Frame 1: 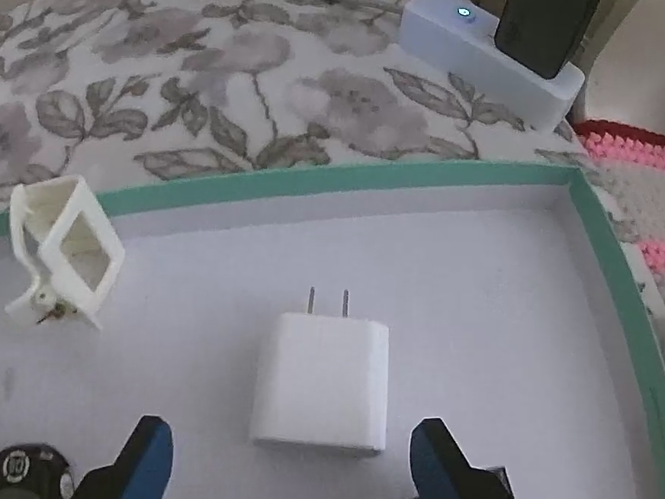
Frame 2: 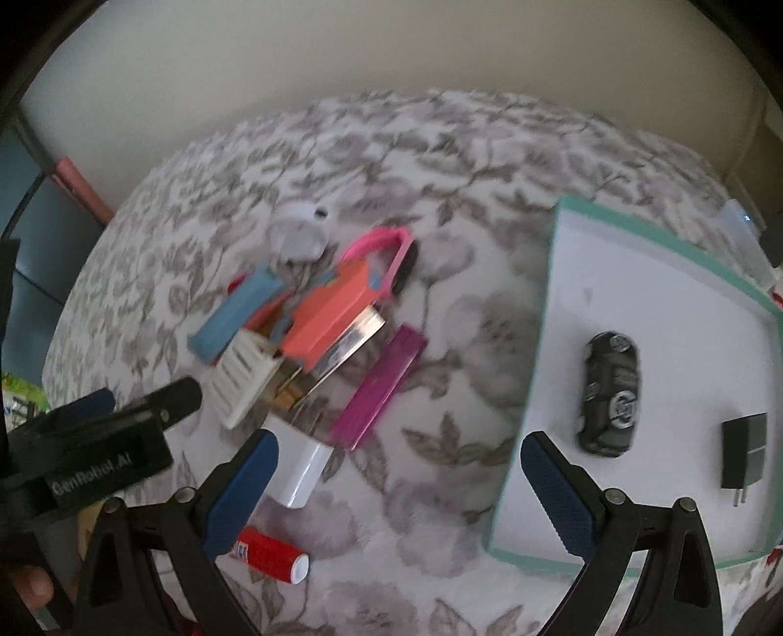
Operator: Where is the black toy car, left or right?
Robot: Right.
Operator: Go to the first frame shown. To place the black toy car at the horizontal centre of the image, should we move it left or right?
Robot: Right.
